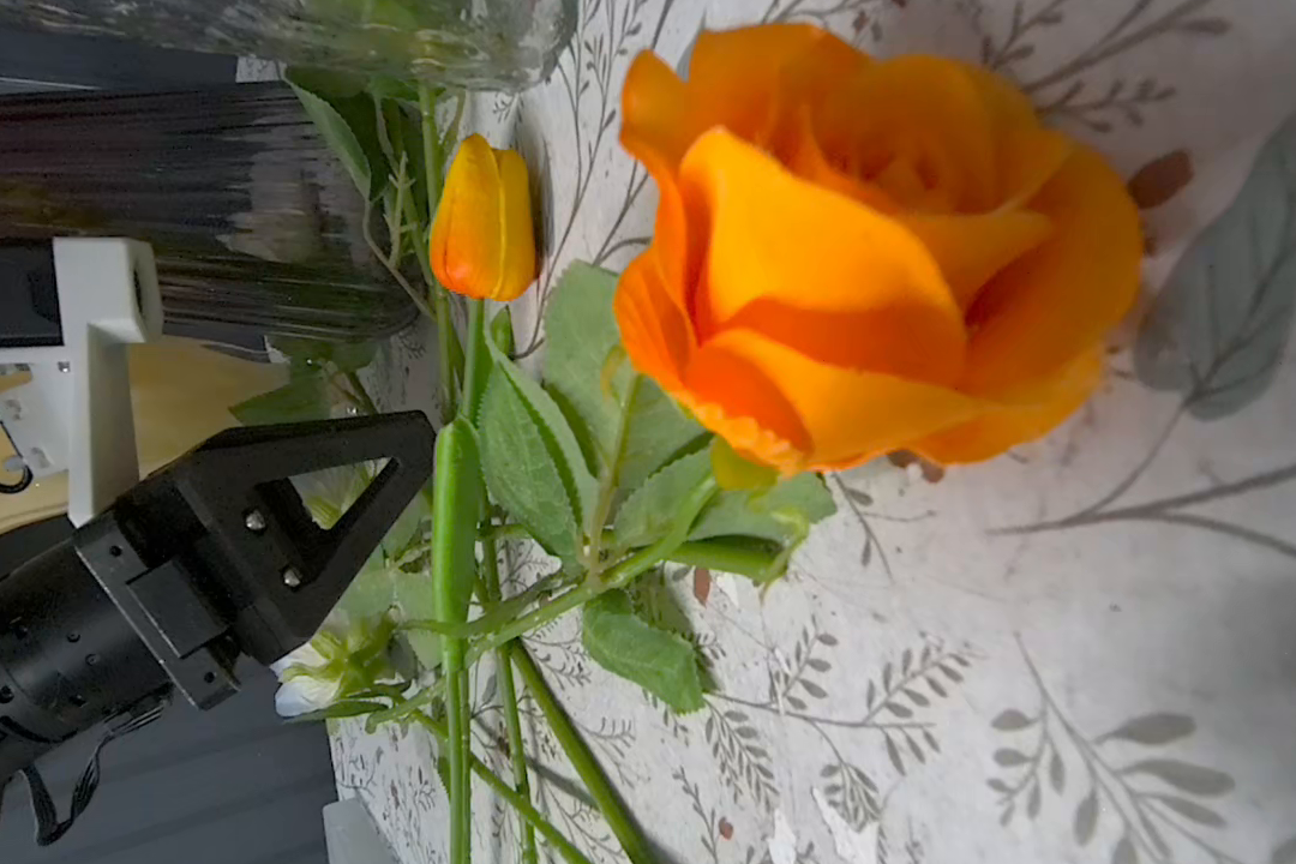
Judging by the image, how wide do you think the orange tulip near (479,243) is (centimetres)?

2.9 cm

